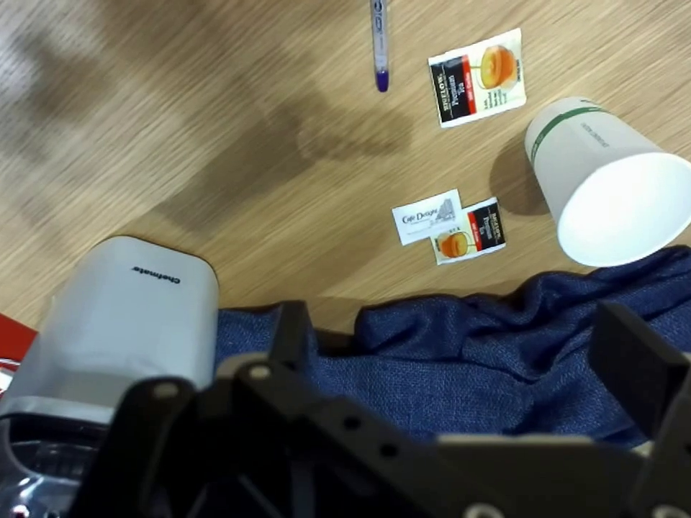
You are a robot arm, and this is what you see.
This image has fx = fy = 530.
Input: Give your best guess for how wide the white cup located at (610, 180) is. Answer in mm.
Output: 121 millimetres
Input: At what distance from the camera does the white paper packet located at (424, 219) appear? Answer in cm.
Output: 44.8 centimetres
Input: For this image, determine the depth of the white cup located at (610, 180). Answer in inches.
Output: 12.4 inches
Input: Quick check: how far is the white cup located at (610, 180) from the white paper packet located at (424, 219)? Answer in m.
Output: 0.162 metres
